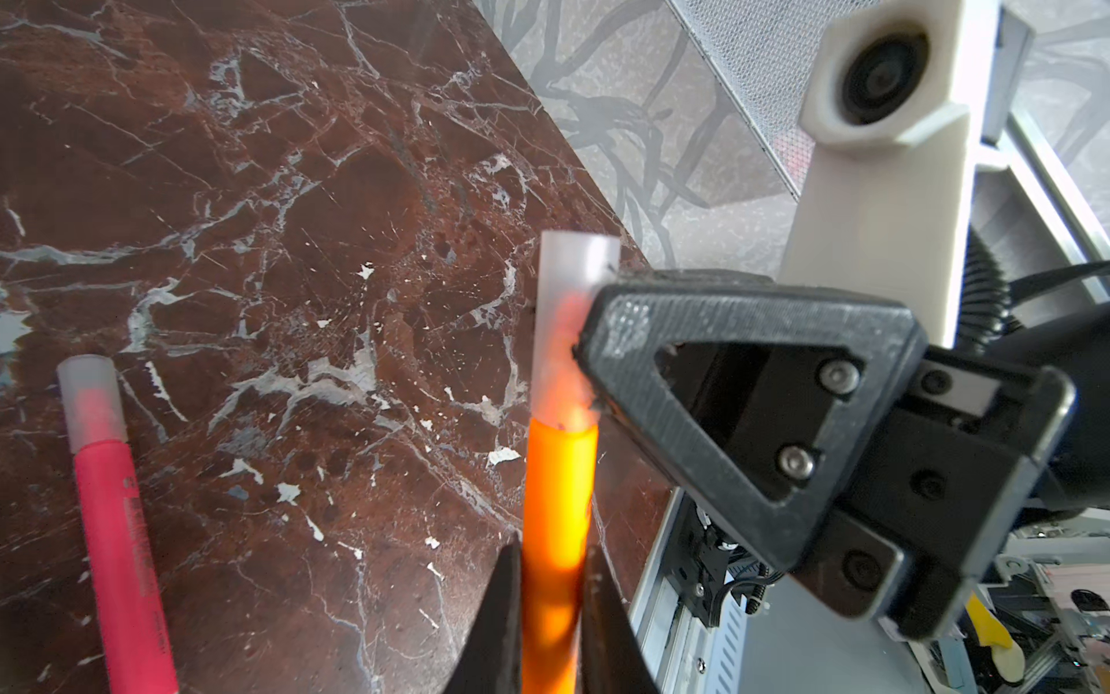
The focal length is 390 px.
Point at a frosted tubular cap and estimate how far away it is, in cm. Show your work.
Pixel: (572, 338)
Edges: (560, 430), (581, 232)
Apparent size = √((581 - 560)² + (430 - 232)²) = 199 px
Real size ≈ 3.5 cm
Depth = focal length × real size / apparent size = 390 × 3.5 / 199 = 6.9 cm
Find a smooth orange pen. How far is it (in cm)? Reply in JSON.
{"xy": [557, 530], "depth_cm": 7.7}
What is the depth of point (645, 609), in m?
0.312
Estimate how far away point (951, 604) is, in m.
0.085
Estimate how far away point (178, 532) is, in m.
0.168
